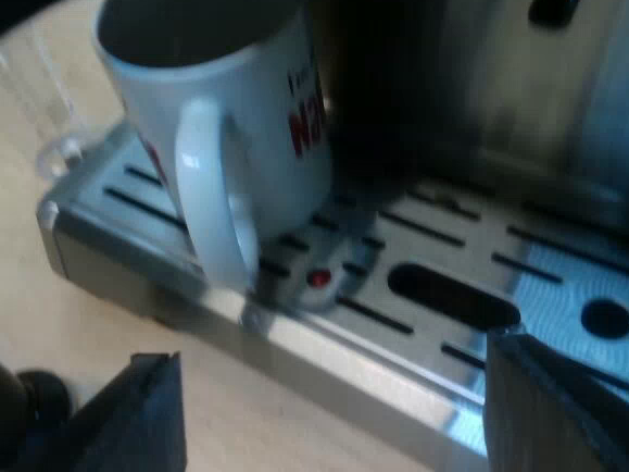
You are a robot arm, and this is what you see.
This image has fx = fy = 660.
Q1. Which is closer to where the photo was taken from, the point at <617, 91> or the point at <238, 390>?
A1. The point at <617, 91>

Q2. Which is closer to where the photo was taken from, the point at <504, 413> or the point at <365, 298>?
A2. The point at <504, 413>

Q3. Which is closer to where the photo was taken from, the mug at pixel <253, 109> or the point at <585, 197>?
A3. The mug at pixel <253, 109>

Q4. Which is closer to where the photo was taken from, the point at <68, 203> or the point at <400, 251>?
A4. The point at <400, 251>

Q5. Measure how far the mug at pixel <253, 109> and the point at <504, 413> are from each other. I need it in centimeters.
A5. 16.5 centimetres

